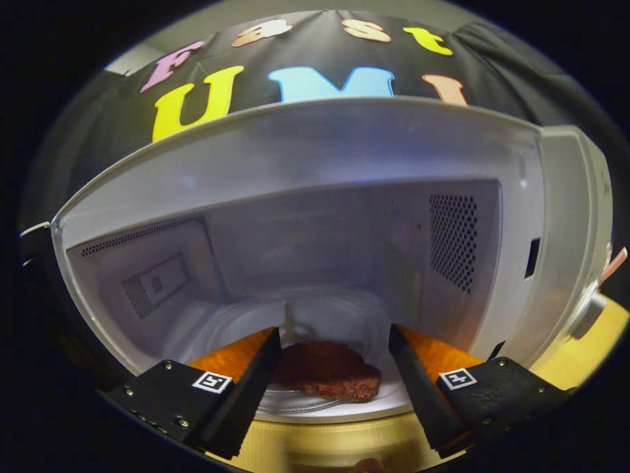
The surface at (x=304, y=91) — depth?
It's 42.2 centimeters away.
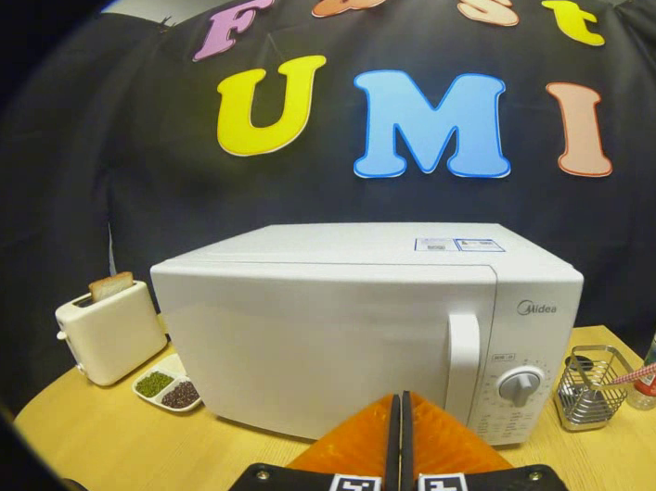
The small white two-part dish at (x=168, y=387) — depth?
It's 40.1 centimeters away.
